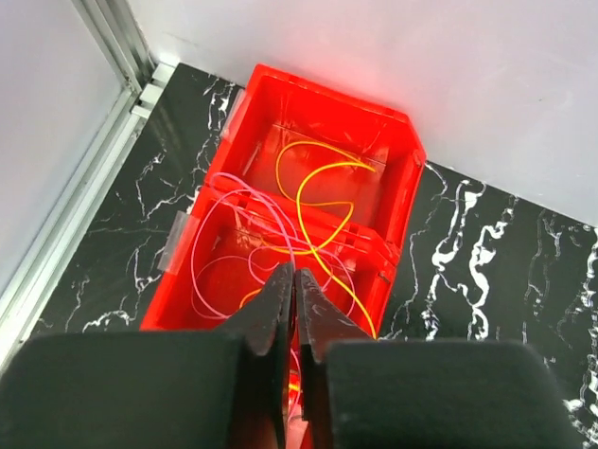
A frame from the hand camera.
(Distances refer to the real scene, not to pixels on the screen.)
### How far are the spot at <256, 257> and the spot at <77, 161> from each other? Answer in a sentence.
As the crow flies, the spot at <256, 257> to the spot at <77, 161> is 228 mm.

### If I'm looking through this camera, how far away is the spot at <256, 257>? Answer in a sentence.
Relative to the camera, the spot at <256, 257> sits at a depth of 352 mm.

### Can you tell how far the spot at <77, 161> is from the camera? Answer in a sentence.
From where the picture was taken, the spot at <77, 161> is about 398 mm away.

### what is distance of the spot at <7, 197> to the camera
Answer in a sentence.
From the lens, the spot at <7, 197> is about 324 mm away.

### How far into the scene is the spot at <221, 336>, counting from the camera? Answer in a sentence.
The camera is separated from the spot at <221, 336> by 37 mm.

### How far are the spot at <221, 336> and the spot at <534, 14> from each other? Answer in a sentence.
Between the spot at <221, 336> and the spot at <534, 14>, the distance is 262 mm.

